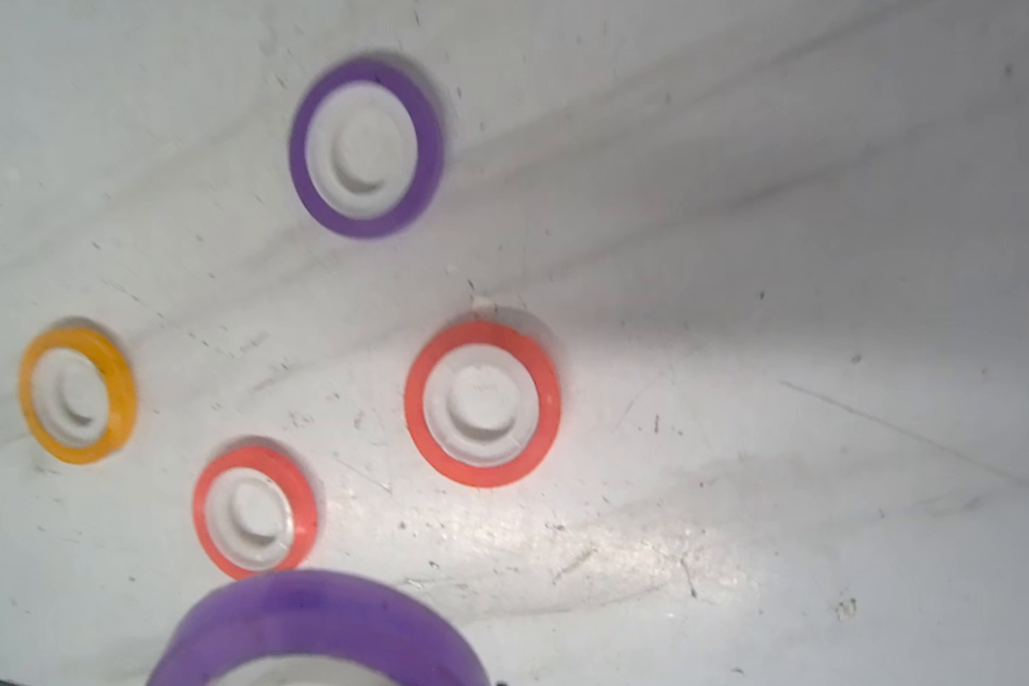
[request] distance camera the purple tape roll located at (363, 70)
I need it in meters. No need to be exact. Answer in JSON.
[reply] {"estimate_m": 0.20}
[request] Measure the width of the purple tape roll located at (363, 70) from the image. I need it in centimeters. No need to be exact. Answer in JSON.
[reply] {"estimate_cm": 5}
